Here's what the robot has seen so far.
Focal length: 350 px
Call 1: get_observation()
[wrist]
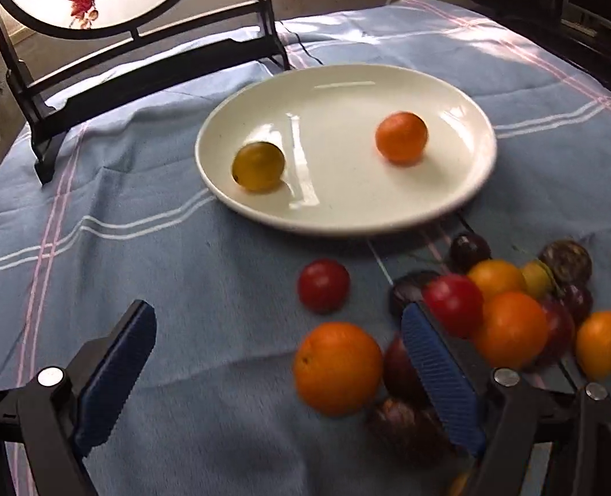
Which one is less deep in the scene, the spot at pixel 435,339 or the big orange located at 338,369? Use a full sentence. In this photo, of the spot at pixel 435,339 and the big orange located at 338,369, the one closer to the camera is the spot at pixel 435,339.
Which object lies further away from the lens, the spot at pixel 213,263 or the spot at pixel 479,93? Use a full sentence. Depth comparison of the spot at pixel 213,263 and the spot at pixel 479,93: the farther is the spot at pixel 479,93.
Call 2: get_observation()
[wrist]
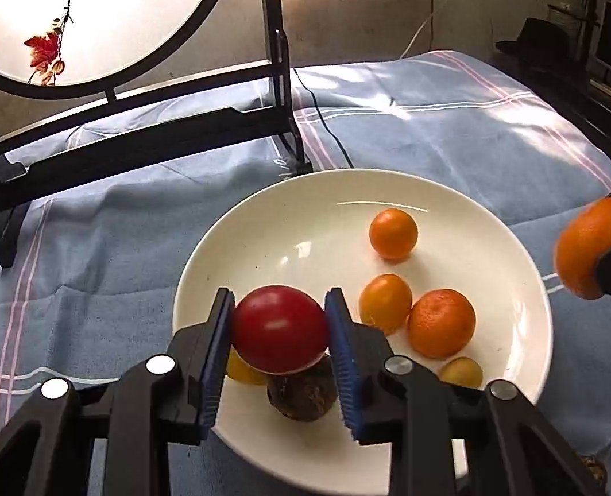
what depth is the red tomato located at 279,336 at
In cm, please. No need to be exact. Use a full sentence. The photo places the red tomato located at 279,336 at a depth of 10 cm.
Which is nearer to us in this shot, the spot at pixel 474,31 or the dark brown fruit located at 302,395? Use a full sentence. Checking the spot at pixel 474,31 against the dark brown fruit located at 302,395, the one with less depth is the dark brown fruit located at 302,395.
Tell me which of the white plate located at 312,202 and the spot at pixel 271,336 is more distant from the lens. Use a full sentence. Between the spot at pixel 271,336 and the white plate located at 312,202, the one that lies farther from the camera is the white plate located at 312,202.
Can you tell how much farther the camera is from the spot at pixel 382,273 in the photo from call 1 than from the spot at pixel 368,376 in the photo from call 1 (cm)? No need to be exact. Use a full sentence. Taking the spot at pixel 368,376 in the photo from call 1 as the reference, the spot at pixel 382,273 in the photo from call 1 is farther away by 7 cm.
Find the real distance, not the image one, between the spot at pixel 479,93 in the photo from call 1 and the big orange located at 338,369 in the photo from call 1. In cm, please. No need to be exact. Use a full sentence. The actual distance between the spot at pixel 479,93 in the photo from call 1 and the big orange located at 338,369 in the photo from call 1 is close to 37 cm.
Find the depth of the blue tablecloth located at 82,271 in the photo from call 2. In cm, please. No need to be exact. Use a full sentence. By my estimate, the blue tablecloth located at 82,271 in the photo from call 2 is 26 cm from the camera.
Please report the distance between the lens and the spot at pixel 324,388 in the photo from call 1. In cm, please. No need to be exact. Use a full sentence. The camera is separated from the spot at pixel 324,388 in the photo from call 1 by 15 cm.
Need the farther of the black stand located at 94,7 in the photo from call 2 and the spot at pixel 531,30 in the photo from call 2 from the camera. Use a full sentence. When the black stand located at 94,7 in the photo from call 2 and the spot at pixel 531,30 in the photo from call 2 are compared by camera distance, the farther is the spot at pixel 531,30 in the photo from call 2.
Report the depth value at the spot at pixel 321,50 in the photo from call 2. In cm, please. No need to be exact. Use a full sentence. Seen from the camera, the spot at pixel 321,50 in the photo from call 2 lies at a depth of 96 cm.
